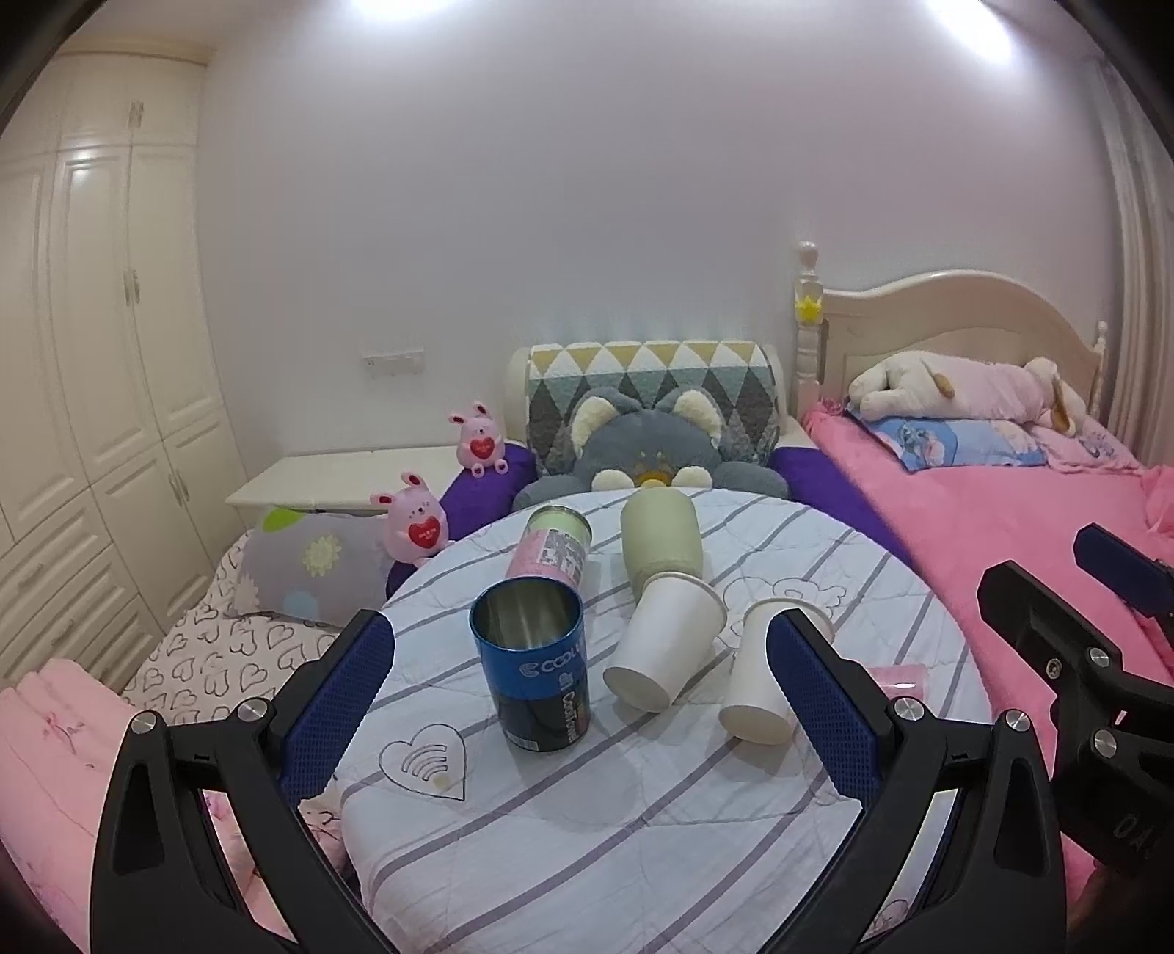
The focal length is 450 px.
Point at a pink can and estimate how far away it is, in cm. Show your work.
Position in the image: (556, 541)
Edge pixels: (521, 538), (586, 557)
Span in pixels = sqrt((586 - 521)**2 + (557 - 538)**2) = 68 px
Real span ~ 5.9 cm
Distance from the camera = focal length * real span / span in pixels = 450 * 5.9 / 68 = 39.0 cm
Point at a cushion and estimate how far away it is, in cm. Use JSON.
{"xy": [731, 372], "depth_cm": 110.8}
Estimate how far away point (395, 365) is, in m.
1.379
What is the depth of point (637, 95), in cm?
91.6
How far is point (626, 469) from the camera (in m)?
1.012
